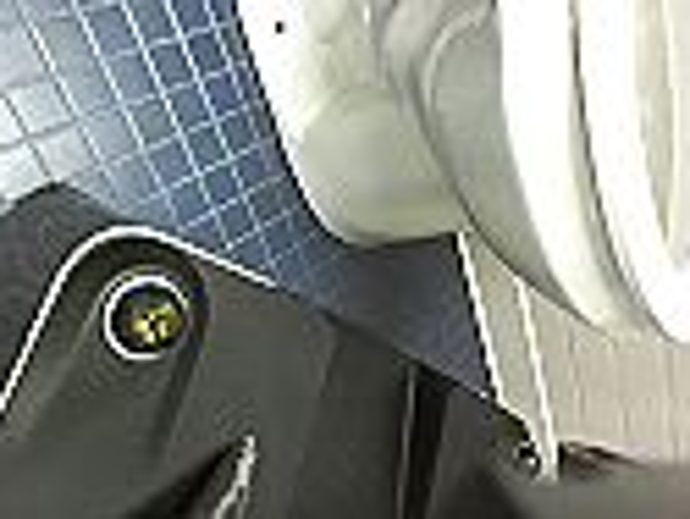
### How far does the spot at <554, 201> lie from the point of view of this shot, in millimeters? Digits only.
421

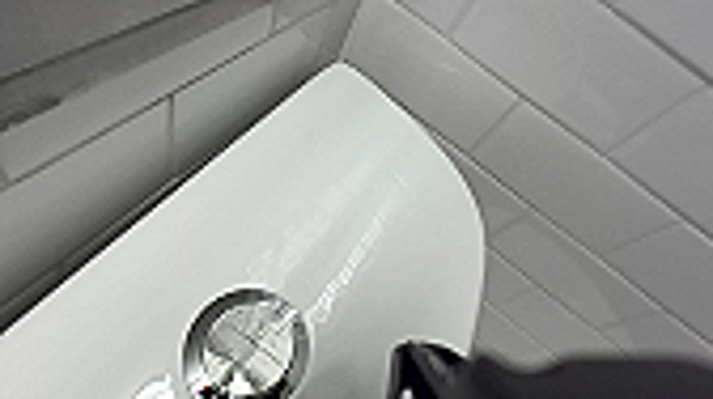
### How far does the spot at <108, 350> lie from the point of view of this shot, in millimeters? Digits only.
193

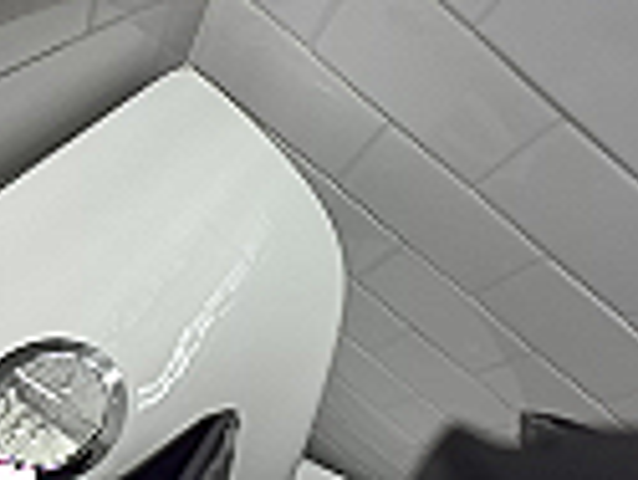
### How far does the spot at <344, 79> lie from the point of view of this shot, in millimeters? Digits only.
348

